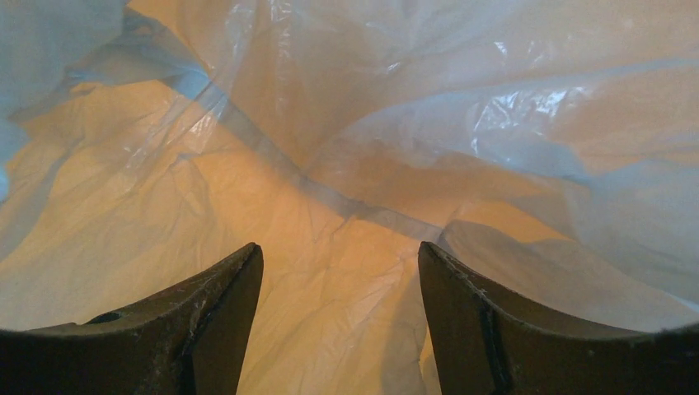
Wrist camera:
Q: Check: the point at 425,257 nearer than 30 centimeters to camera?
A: yep
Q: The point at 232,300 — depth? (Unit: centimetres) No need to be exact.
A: 11 centimeters
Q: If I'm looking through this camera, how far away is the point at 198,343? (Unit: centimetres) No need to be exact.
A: 8 centimeters
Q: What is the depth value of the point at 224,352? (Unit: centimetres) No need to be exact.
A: 10 centimeters
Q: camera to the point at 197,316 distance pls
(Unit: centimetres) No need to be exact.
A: 8 centimeters
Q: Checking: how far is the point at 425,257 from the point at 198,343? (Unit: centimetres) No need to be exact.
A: 9 centimeters
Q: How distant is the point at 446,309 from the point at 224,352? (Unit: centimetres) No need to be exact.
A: 7 centimeters
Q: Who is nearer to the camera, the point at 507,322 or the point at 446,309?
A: the point at 507,322
